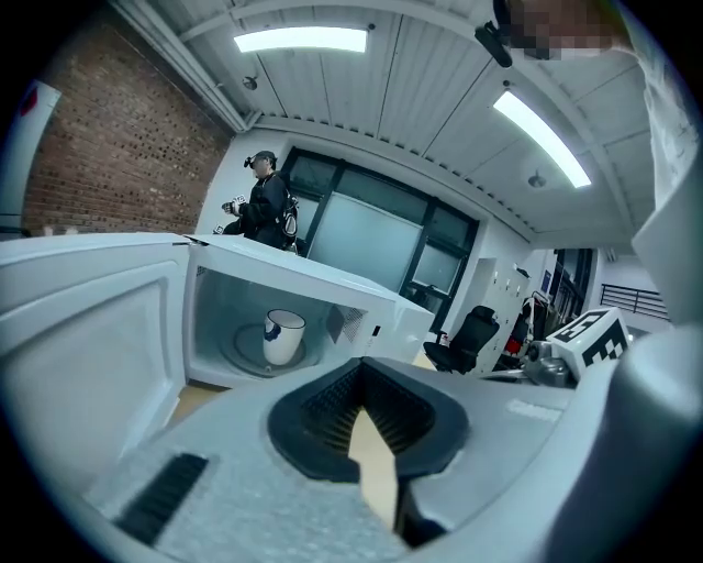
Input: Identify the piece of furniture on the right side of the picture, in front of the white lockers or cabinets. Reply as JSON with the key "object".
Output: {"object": "black office chair"}
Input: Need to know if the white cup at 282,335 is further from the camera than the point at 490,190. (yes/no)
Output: No.
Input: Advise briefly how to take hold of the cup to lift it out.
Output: Grip its sides gently and keep it upright.
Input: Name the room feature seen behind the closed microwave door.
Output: The microwave door is open, not closed.
